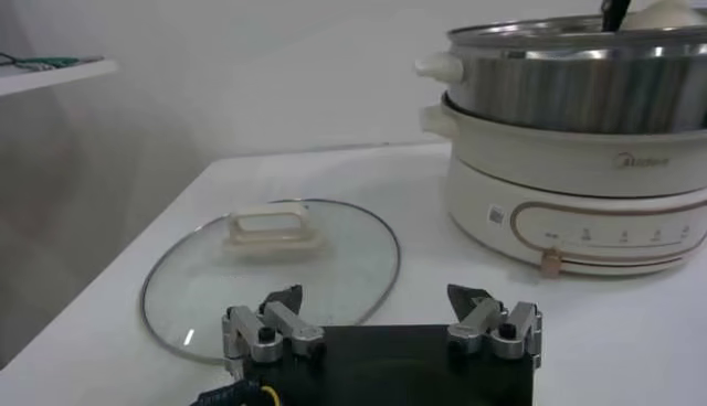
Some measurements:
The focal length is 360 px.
> I'd like the distance from the camera to the spot at (270, 106).
[a] 71 centimeters
[b] 156 centimeters
a
> Ranking the spot at (654, 194) and the cover located at (343, 259) by distance from the camera, which comes out farther?
[a] the cover located at (343, 259)
[b] the spot at (654, 194)
a
> What's the camera's distance to the spot at (126, 86)?
[a] 70 centimeters
[b] 17 centimeters
[c] 34 centimeters
[d] 8 centimeters
a
